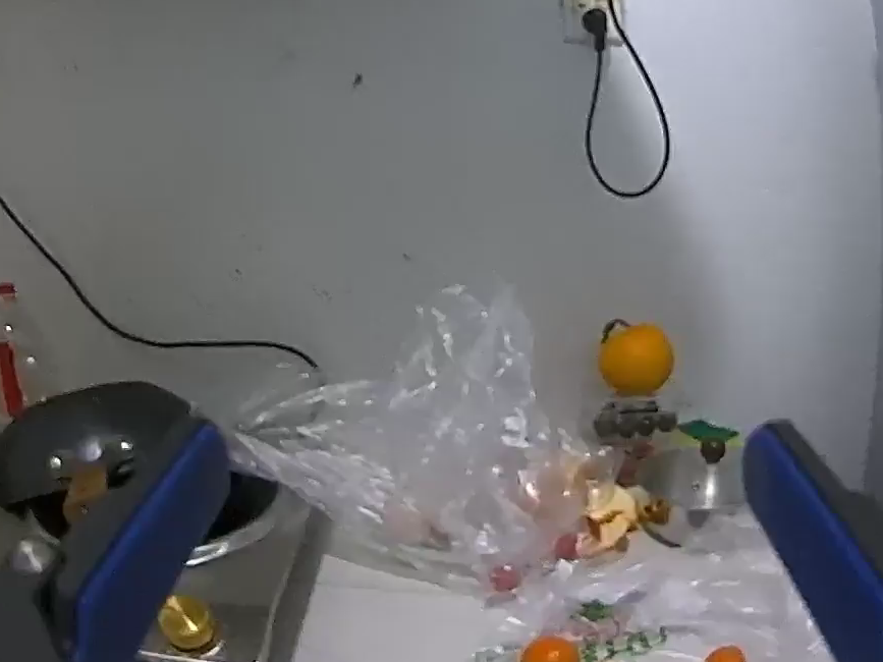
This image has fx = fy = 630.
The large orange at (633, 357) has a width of 95 mm.
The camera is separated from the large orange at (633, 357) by 745 mm.
